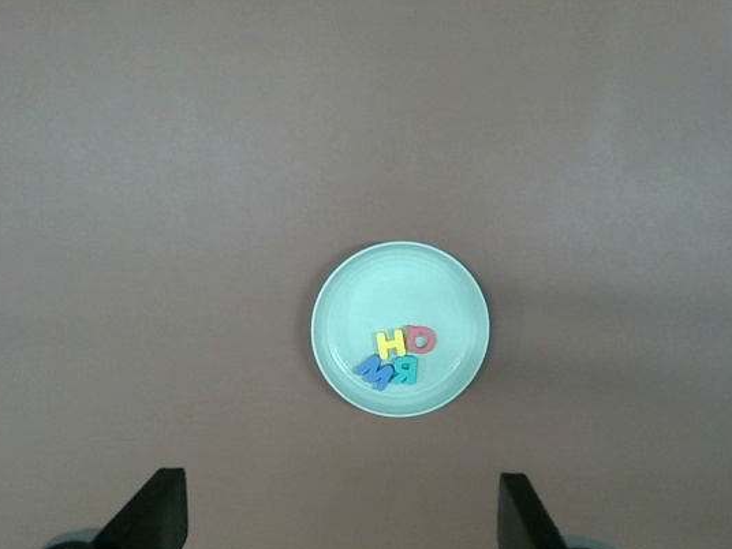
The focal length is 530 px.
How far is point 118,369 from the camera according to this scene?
60.5 cm

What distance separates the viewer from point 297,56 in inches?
22.87

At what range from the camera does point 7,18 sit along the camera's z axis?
564mm

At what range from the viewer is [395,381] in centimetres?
60.9

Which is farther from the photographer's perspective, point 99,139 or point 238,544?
point 238,544

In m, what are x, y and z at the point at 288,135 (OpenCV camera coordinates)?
(-0.084, -0.151, 0.588)

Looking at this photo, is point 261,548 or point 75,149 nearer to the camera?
point 75,149

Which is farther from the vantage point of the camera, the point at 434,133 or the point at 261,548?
the point at 261,548

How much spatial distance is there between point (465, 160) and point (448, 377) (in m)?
0.249

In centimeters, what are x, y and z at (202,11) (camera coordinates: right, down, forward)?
(-17.2, -27.7, 57.2)

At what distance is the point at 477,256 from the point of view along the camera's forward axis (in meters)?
0.611

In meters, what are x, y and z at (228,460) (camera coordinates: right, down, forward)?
(-0.163, 0.222, 0.622)

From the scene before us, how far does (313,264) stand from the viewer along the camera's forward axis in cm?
60.3

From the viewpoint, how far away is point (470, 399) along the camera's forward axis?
24.70 inches

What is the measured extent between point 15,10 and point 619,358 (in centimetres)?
77.0

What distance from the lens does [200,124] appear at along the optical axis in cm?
58.3

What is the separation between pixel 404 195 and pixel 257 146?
171 mm

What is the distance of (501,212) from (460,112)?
0.395 feet

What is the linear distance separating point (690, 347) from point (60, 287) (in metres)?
0.743

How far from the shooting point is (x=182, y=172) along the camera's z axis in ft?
1.925

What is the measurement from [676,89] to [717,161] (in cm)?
9.8
